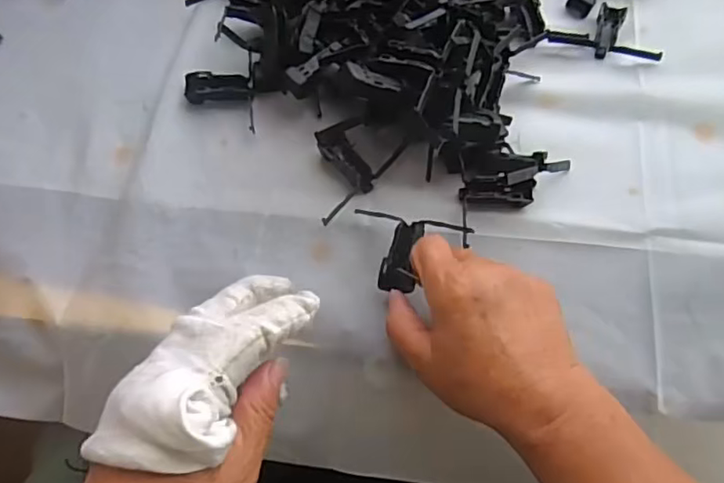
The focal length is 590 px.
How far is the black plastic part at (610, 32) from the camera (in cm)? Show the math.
Opposite edges: (544, 35), (662, 57)
Actual size ≈ 9.4 cm
Apparent size = √((662 - 544)² + (57 - 35)²) = 120 px
Distance from the camera = focal length × actual size / apparent size = 590 × 9.4 / 120 = 46.2 cm
